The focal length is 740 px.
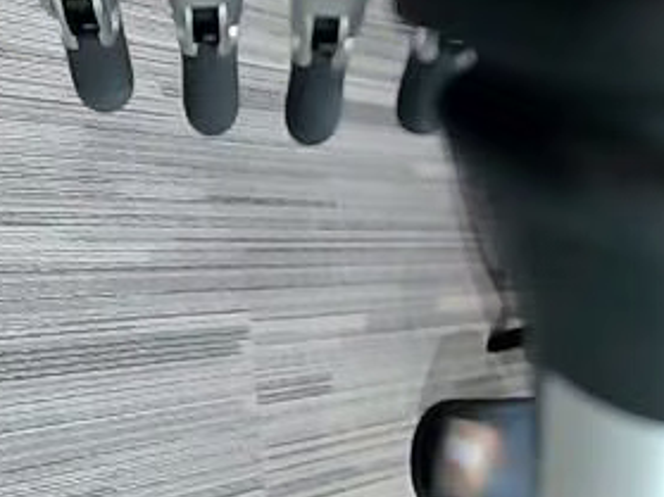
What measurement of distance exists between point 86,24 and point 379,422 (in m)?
0.785

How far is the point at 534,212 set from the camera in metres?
0.062

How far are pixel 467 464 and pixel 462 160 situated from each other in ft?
3.104

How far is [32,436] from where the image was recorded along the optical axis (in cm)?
63.0

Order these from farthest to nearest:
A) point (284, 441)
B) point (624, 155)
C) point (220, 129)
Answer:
point (284, 441) → point (220, 129) → point (624, 155)

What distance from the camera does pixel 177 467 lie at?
71.4 cm

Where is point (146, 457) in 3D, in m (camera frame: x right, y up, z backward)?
(-0.172, -0.195, -0.694)

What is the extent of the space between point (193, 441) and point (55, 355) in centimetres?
16.3

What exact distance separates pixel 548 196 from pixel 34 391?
2.124ft

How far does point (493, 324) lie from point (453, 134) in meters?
1.012

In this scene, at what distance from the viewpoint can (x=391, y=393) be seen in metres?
0.907

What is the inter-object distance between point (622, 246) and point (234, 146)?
74.9 centimetres

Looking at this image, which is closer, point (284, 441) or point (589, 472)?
point (589, 472)

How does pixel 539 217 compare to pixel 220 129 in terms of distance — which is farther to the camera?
pixel 220 129

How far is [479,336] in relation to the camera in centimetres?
102.8

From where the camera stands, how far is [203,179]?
0.758 meters

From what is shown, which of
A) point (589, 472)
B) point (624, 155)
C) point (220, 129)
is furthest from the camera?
point (220, 129)

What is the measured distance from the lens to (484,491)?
3.120 feet

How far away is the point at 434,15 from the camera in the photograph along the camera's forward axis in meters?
0.064

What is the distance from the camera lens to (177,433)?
716mm

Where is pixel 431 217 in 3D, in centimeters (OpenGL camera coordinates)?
(13.3, 4.1, -98.6)

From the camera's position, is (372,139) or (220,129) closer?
(220,129)

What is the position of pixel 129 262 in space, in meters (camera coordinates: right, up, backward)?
(-0.191, -0.013, -0.699)
